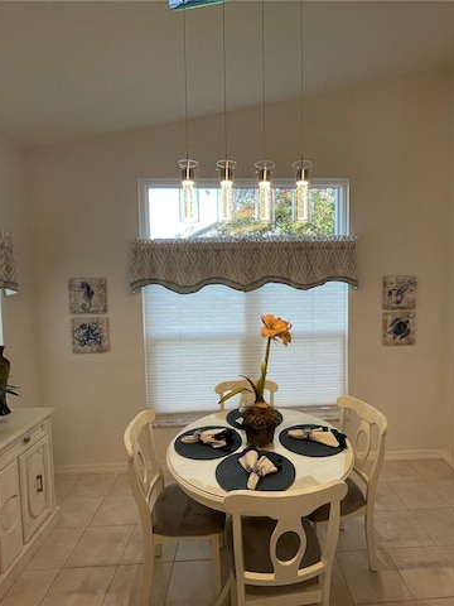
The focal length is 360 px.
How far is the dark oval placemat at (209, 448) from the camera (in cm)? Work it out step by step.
Edges: (173, 445), (242, 441)
Real span ~ 38.0 cm
Apparent span = sqrt((242 - 173)**2 + (445 - 441)**2) = 69 px
Depth = focal length * real span / apparent span = 360 * 38.0 / 69 = 198.3 cm
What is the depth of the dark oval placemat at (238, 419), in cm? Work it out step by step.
Edges: (225, 419), (282, 419)
Real span ~ 39.0 cm
Apparent span = 282 - 225 = 57 px
Depth = focal length * real span / apparent span = 360 * 39.0 / 57 = 246.3 cm
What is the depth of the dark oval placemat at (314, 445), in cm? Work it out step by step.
Edges: (279, 440), (346, 440)
Real span ~ 38.0 cm
Apparent span = 346 - 279 = 67 px
Depth = focal length * real span / apparent span = 360 * 38.0 / 67 = 204.2 cm
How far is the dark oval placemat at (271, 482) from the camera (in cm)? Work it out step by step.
Edges: (215, 471), (295, 470)
Real span ~ 38.7 cm
Apparent span = sqrt((295 - 215)**2 + (471 - 470)**2) = 80 px
Depth = focal length * real span / apparent span = 360 * 38.7 / 80 = 174.2 cm
